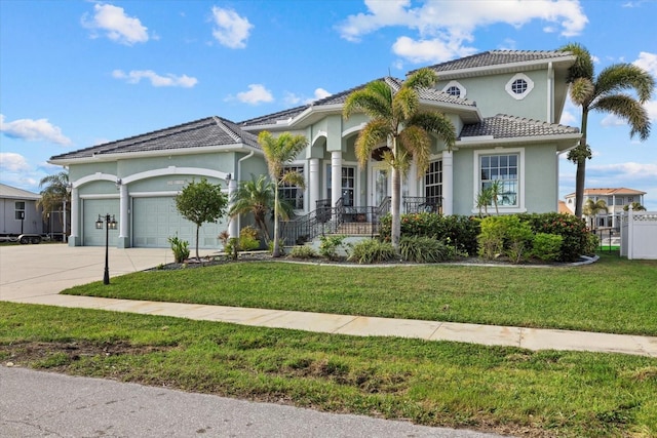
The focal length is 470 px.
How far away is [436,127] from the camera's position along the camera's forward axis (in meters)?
13.8

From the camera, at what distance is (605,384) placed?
15.5 feet

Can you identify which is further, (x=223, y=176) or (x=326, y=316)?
(x=223, y=176)

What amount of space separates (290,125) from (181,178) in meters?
5.89

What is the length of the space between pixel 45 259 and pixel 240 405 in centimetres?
1725

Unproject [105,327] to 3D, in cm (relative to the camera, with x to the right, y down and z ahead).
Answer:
(-364, 177, 759)

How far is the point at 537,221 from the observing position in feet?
46.5

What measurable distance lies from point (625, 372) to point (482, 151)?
13.0m

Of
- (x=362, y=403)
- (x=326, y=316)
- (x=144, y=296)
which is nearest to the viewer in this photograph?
(x=362, y=403)

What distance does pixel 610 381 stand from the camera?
190 inches

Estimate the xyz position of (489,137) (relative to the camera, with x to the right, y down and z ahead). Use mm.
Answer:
(5708, -2881, 16547)

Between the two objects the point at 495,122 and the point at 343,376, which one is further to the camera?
the point at 495,122

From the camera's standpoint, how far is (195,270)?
519 inches

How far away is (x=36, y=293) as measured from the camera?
11156 mm

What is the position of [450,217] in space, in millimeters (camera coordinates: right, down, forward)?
(3779, -32, 14469)

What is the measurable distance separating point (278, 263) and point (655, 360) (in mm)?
9852

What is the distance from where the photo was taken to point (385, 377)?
4.98m

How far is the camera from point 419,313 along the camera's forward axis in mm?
8211

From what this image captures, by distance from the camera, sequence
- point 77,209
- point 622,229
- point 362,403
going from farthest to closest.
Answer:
point 77,209 → point 622,229 → point 362,403

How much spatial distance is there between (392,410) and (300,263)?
9719mm

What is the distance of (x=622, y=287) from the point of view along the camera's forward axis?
31.9ft

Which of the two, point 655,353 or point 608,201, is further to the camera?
point 608,201

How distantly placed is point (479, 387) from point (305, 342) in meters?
2.63
